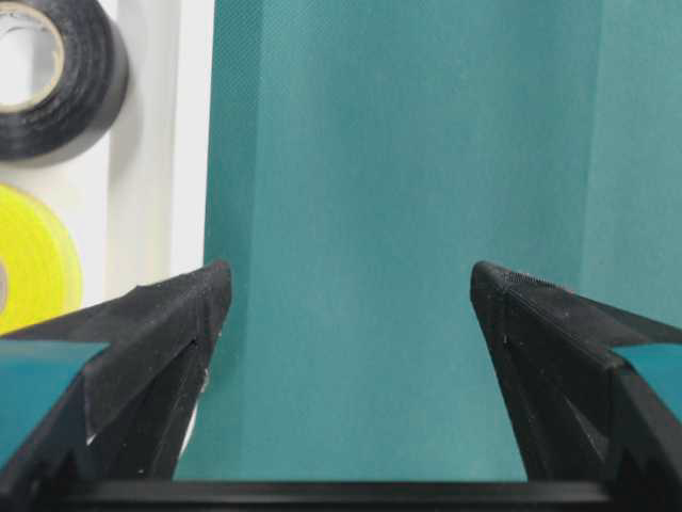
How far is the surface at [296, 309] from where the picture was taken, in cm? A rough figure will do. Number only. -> 25
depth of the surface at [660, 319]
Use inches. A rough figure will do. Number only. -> 10
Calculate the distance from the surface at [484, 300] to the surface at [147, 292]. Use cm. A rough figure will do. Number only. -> 7
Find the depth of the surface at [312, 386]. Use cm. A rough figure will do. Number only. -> 25
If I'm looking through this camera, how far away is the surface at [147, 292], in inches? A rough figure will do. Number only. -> 5
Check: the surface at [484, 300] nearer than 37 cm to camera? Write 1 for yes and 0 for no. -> 1
